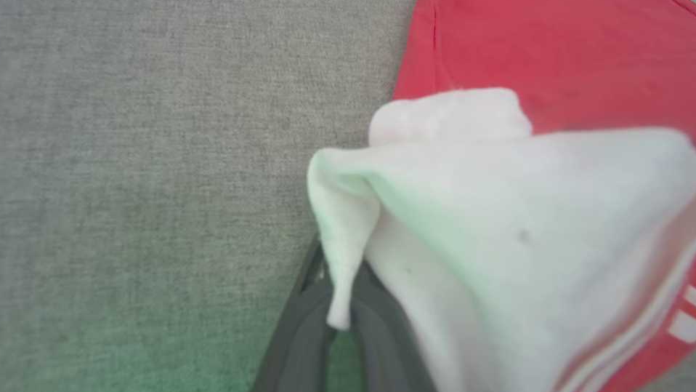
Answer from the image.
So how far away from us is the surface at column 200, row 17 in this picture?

12.5 centimetres

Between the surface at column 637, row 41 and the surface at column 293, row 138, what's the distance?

18.6 centimetres

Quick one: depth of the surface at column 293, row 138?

11.3 centimetres

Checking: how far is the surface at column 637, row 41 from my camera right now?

17.4 centimetres

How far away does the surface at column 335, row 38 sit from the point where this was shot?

13.2 centimetres

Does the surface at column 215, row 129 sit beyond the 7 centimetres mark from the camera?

yes

